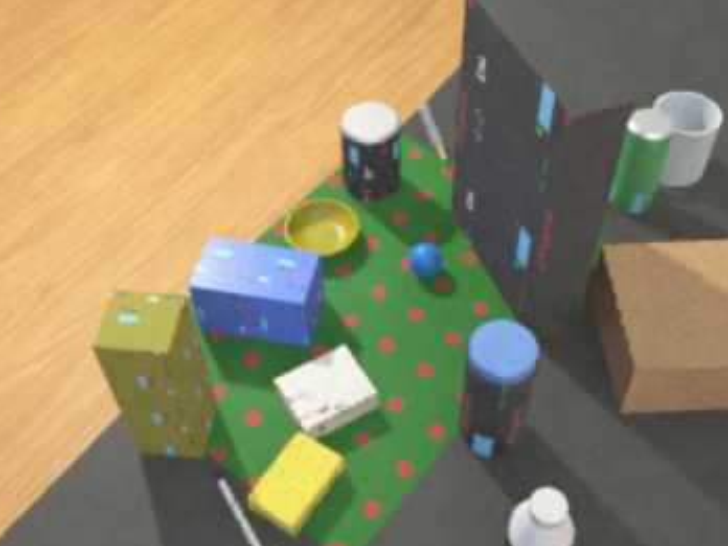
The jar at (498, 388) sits 31.8 inches from the camera.
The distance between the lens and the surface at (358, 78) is 89.9 inches.
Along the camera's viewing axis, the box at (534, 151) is 32.8 inches out.
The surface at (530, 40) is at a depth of 31.8 inches.
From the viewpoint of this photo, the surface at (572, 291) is 37.3 inches away.
